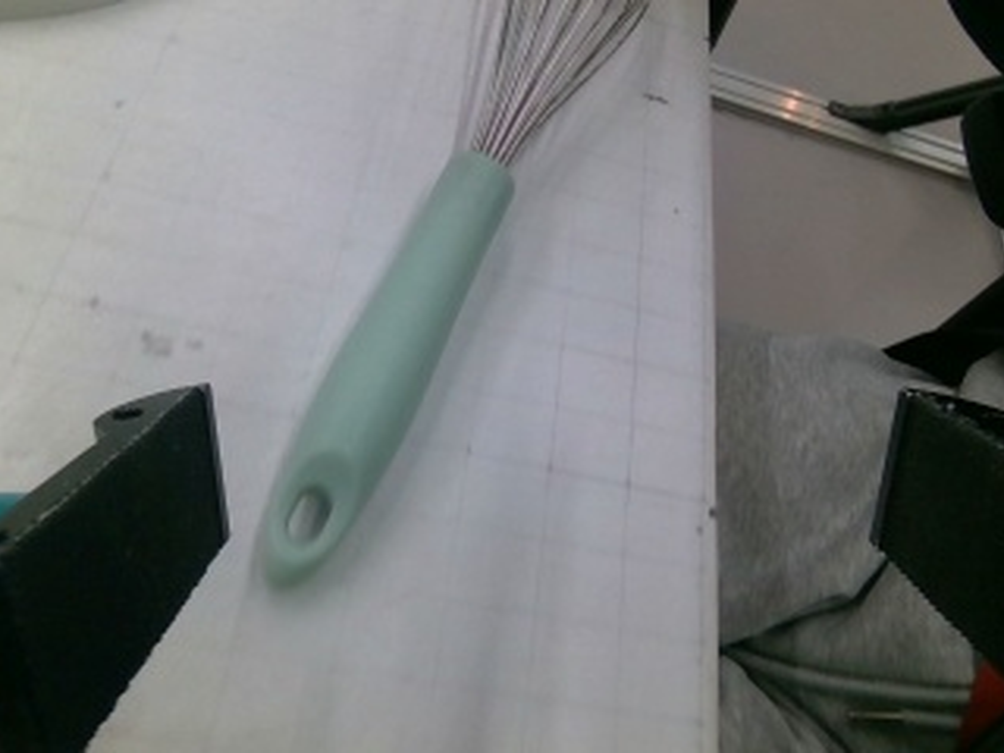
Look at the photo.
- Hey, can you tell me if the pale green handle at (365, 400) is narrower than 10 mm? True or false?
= False.
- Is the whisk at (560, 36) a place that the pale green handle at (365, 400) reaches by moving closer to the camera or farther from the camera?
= farther
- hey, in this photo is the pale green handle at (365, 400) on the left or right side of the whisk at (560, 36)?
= left
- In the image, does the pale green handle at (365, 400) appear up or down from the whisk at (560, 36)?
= down
